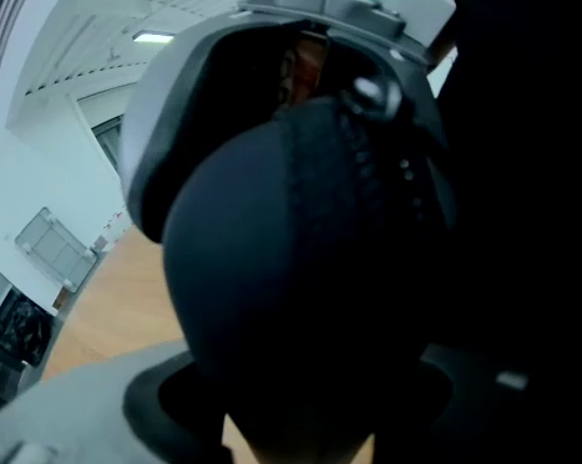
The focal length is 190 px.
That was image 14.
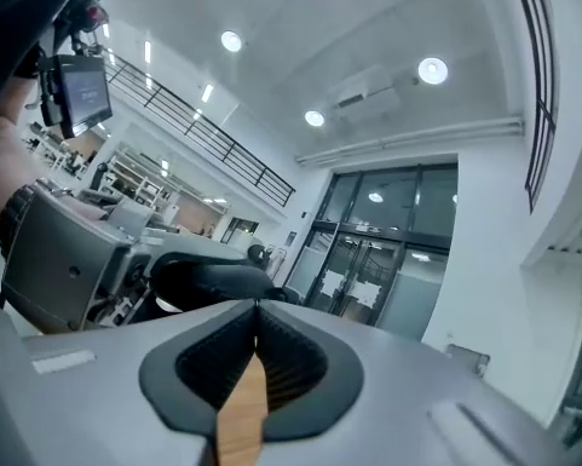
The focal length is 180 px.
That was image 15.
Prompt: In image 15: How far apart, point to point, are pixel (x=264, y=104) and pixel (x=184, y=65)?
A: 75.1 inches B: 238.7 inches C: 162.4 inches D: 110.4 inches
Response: D

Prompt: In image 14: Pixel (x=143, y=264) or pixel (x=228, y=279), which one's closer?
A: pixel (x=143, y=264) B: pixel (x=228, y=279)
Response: B

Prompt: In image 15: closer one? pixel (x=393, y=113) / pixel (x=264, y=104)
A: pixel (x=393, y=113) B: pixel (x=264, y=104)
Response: A

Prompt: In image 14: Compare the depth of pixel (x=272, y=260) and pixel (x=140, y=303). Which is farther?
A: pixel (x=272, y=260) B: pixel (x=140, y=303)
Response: B

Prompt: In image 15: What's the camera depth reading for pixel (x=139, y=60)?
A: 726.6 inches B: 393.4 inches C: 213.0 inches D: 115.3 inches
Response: D

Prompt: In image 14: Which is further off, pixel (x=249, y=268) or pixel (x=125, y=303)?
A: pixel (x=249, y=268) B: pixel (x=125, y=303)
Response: B

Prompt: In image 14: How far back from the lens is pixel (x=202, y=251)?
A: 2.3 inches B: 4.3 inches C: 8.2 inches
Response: B

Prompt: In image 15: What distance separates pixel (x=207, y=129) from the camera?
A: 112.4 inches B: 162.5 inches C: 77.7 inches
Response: B

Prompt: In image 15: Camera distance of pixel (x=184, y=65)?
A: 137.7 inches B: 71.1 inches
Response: A

